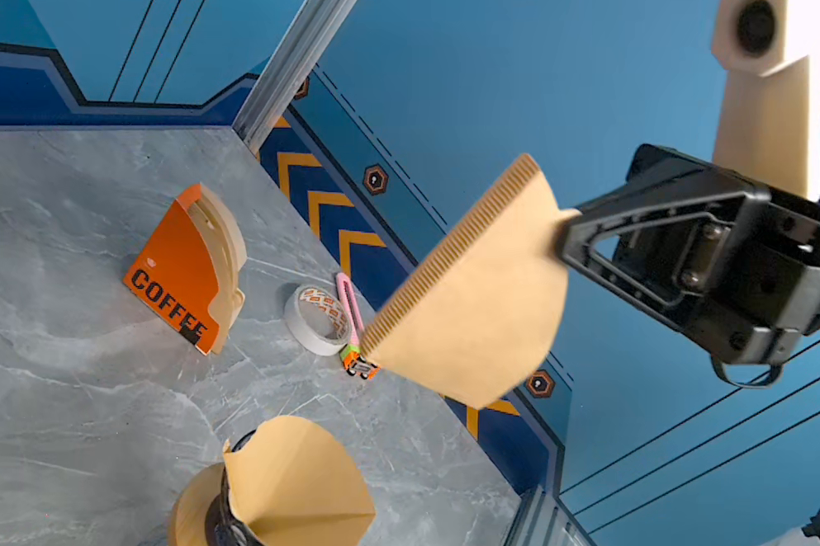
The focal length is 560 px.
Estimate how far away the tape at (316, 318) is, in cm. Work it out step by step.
Real size ≈ 9.5 cm
Edge pixels: (292, 294), (344, 346)
Apparent size = √((344 − 292)² + (346 − 294)²) = 74 px
Distance from the camera = focal length × real size / apparent size = 560 × 9.5 / 74 = 71.9 cm
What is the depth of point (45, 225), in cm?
55.5
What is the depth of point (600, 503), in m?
0.857
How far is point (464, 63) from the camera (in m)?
0.783
